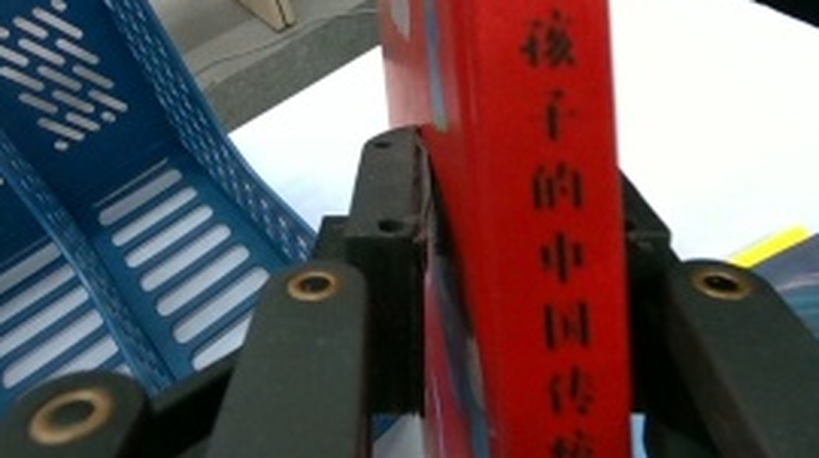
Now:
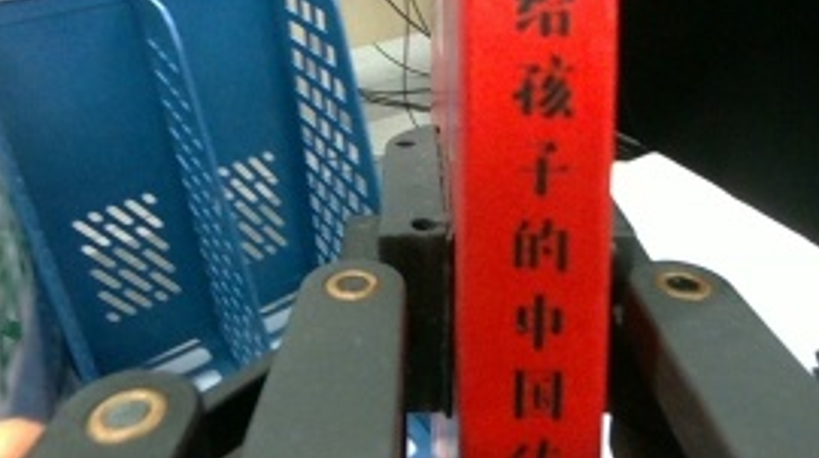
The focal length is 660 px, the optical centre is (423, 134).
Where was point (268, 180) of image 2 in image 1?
[70, 34]
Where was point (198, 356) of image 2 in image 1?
[53, 249]
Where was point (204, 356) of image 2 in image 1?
[60, 248]
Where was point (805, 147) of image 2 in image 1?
out of view
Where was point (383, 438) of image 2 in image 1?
on the gripper
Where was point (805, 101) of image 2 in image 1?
out of view
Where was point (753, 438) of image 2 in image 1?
on the gripper
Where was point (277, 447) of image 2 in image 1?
on the gripper
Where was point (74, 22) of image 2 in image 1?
out of view
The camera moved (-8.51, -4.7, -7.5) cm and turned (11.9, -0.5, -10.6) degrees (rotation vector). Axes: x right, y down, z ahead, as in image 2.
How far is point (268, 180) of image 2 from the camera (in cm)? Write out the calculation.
In image 1: (70, 34)
Lens distortion: small
Without the rotation = (70, 34) rotated by (-11.9, 0.5, 10.6) degrees = (95, 110)
Disparity in x = 95 - 268 = -173 px
Pixels from centre = 95 - 423 = -328 px
Depth = (focal length * move right - pixels from centre * move ahead) / disparity = (660 * (-8.51) - (-328) * (-7.5)) / (-173) = (-5616.6 - 2460) / (-173) = -8076.6 / (-173) = 46.7 cm
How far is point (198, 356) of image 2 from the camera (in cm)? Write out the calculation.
In image 1: (53, 249)
Lens distortion: small
Without the rotation = (53, 249) rotated by (-11.9, 0.5, 10.6) degrees = (14, 321)
Disparity in x = 14 - 198 = -184 px
Pixels from centre = 14 - 423 = -409 px
Depth = (focal length * move right - pixels from centre * move ahead) / disparity = (660 * (-8.51) - (-409) * (-7.5)) / (-184) = (-5616.6 - 3067.5) / (-184) = -8684.1 / (-184) = 47.2 cm
